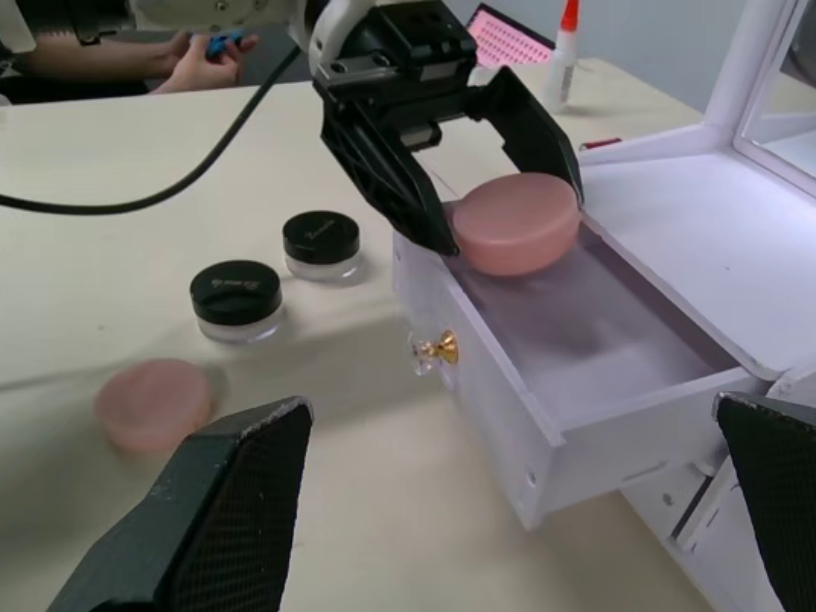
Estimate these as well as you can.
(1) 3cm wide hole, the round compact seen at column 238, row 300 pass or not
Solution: Nope.
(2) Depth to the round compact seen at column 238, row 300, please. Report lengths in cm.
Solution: 35.4cm.
